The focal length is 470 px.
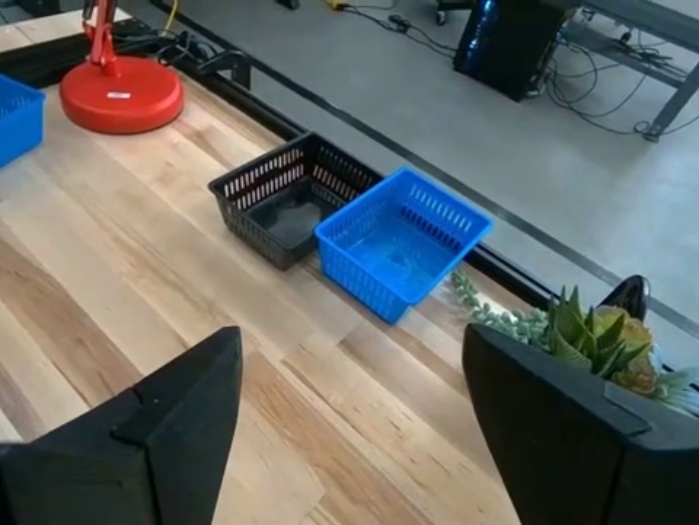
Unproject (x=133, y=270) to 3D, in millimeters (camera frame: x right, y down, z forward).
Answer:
(-200, 8, 425)

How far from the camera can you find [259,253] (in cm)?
46.8

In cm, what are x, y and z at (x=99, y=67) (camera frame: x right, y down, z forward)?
(-30.9, -24.0, 56.3)

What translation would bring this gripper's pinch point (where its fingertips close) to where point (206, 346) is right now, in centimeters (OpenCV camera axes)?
(-3.0, -0.3, -2.0)

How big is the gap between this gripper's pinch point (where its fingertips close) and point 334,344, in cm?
31.4

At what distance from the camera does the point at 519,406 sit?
85 millimetres

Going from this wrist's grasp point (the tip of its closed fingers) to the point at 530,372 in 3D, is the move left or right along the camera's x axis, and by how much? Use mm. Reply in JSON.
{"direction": "right", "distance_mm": 28}

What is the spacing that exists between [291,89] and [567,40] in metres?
1.63

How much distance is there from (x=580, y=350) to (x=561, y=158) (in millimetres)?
2420

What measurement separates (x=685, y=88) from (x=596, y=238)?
126.1 centimetres

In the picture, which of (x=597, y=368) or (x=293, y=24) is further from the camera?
(x=293, y=24)

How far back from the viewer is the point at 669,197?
8.035ft

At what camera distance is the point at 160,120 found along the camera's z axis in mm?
570

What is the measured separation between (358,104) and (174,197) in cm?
216.3

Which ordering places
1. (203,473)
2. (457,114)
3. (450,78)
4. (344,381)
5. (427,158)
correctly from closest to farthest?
(203,473) → (344,381) → (427,158) → (457,114) → (450,78)

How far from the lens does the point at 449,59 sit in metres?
3.05

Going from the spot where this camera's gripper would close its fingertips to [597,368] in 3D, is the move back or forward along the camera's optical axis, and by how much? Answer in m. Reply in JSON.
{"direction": "forward", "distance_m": 0.234}

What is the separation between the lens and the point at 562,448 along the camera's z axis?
0.07 m

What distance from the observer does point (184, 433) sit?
67 millimetres

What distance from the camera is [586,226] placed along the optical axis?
217.0cm

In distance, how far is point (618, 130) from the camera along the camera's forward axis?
2.83 metres

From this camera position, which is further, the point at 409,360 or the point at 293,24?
the point at 293,24

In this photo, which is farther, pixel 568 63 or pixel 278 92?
pixel 568 63

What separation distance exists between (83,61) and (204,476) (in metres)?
0.71

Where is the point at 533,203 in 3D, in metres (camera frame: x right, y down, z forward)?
(0.819, -0.264, 2.206)

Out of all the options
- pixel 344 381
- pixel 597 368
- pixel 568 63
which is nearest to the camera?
pixel 597 368

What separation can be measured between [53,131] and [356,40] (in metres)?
2.80
